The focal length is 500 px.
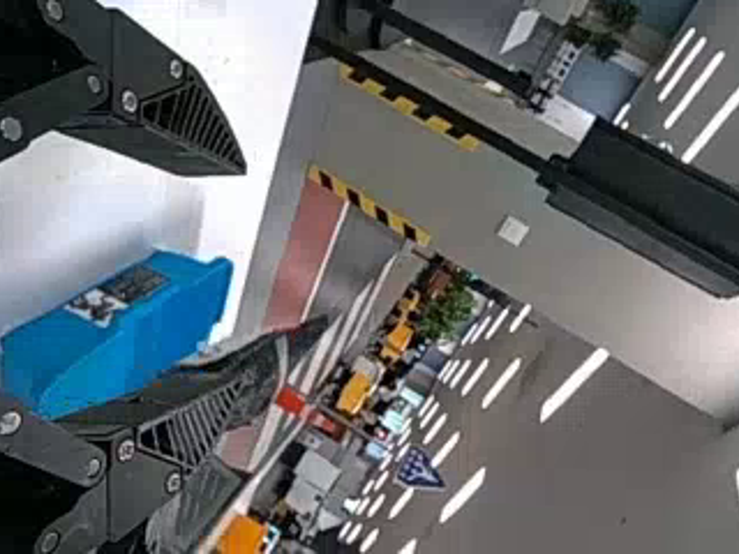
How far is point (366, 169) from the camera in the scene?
107.26 inches

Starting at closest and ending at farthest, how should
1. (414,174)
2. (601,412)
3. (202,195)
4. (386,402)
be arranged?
(202,195), (414,174), (601,412), (386,402)

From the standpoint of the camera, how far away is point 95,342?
1.434 feet

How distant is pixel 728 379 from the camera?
2.371m

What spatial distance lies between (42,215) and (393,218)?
2429 millimetres

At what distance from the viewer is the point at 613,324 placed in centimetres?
251.8

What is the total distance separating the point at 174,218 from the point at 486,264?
227.2 centimetres

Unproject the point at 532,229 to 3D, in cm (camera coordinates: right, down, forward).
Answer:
(83.0, -24.1, 247.8)

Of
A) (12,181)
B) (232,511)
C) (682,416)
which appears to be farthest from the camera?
(682,416)

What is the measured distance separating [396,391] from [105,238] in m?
11.001

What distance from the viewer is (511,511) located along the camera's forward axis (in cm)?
468.5

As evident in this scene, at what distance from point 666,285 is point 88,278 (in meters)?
2.483

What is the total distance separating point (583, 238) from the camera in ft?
7.826

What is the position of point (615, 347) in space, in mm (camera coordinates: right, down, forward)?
(1319, 379, 2571)

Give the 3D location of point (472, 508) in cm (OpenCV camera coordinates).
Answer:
(121.8, 274.1, 579.7)

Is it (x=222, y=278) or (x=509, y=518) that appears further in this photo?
(x=509, y=518)

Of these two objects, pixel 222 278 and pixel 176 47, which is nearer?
pixel 176 47

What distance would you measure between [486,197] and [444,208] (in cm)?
23.8

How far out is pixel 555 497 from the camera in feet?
13.131

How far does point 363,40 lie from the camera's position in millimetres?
2611

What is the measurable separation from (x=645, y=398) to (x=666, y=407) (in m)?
0.333

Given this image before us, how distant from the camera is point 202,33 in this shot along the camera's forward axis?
447 millimetres

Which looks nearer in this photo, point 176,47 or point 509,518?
point 176,47
